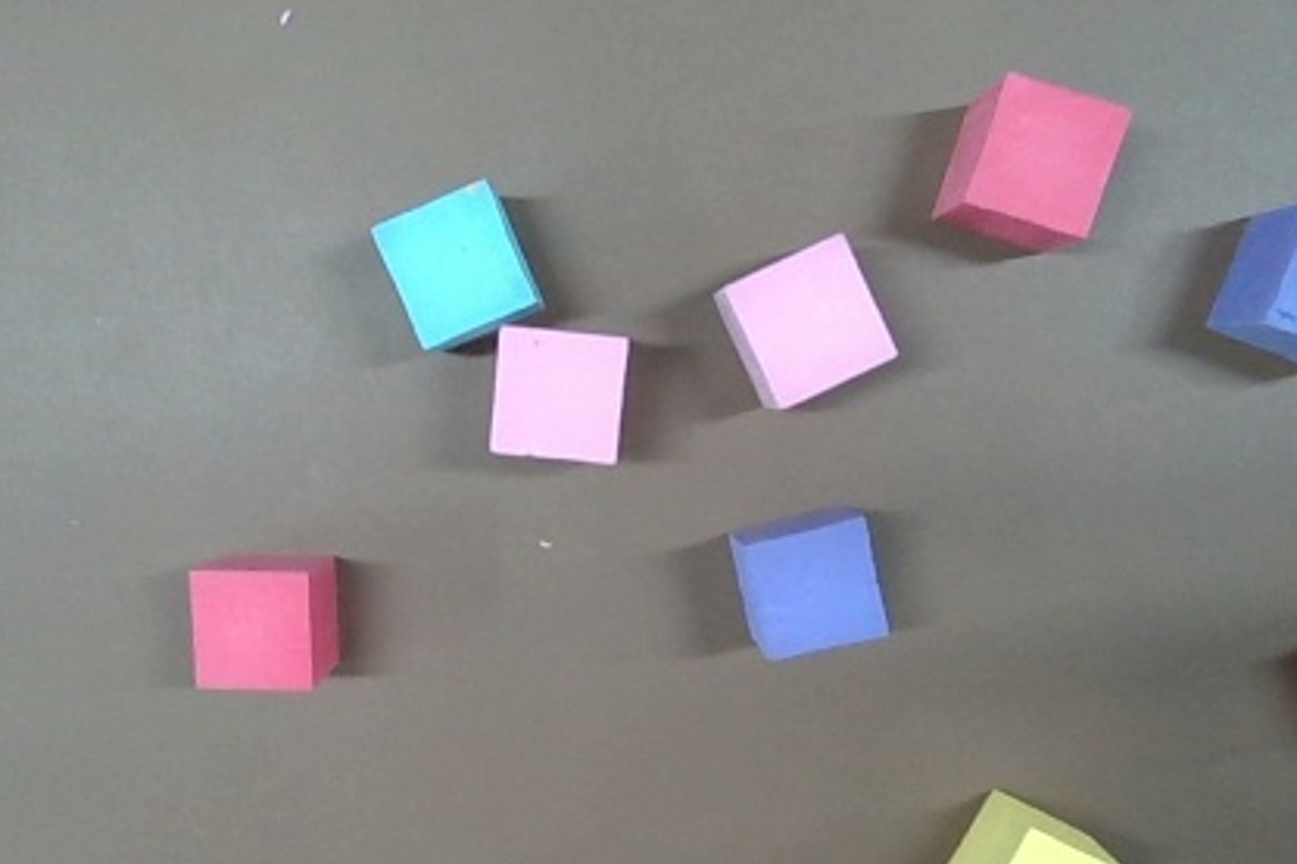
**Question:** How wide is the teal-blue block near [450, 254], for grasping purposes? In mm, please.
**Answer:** Around 58 mm

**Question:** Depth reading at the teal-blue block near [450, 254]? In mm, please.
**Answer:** Around 558 mm

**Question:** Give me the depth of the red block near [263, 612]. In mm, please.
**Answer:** Around 586 mm

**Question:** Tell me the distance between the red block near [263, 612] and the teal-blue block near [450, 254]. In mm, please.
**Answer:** Around 193 mm

